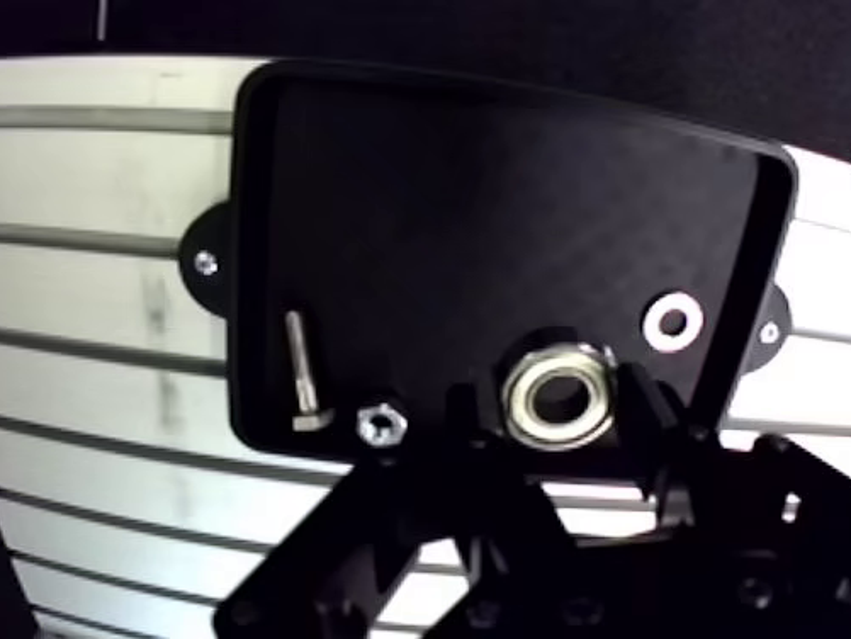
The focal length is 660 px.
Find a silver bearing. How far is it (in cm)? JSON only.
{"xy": [566, 362], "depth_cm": 17.0}
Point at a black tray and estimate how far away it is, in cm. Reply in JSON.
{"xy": [471, 211], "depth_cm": 22.7}
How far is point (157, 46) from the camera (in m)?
0.204
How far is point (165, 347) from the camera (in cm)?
25.3
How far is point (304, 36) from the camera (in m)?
0.206
